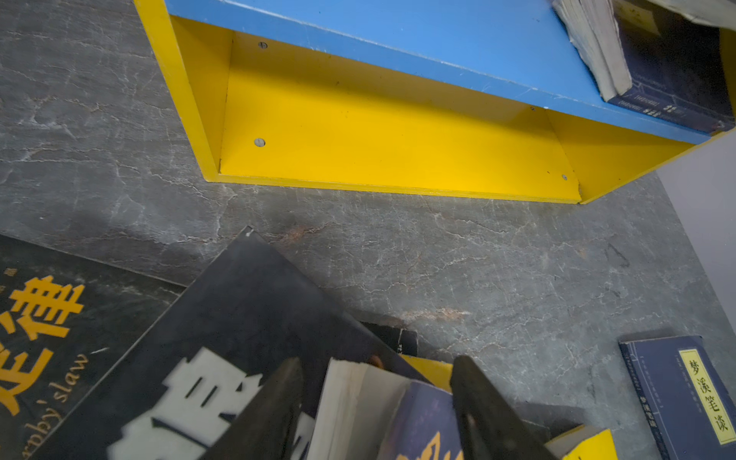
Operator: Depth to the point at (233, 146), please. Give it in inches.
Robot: 9.2
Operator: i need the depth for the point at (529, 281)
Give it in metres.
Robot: 0.308
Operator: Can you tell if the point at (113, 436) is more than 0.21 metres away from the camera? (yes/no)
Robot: No.
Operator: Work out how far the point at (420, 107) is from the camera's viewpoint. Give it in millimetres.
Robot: 341
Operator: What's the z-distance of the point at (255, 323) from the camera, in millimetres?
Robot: 131
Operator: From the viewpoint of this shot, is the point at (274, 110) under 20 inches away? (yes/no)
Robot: Yes.
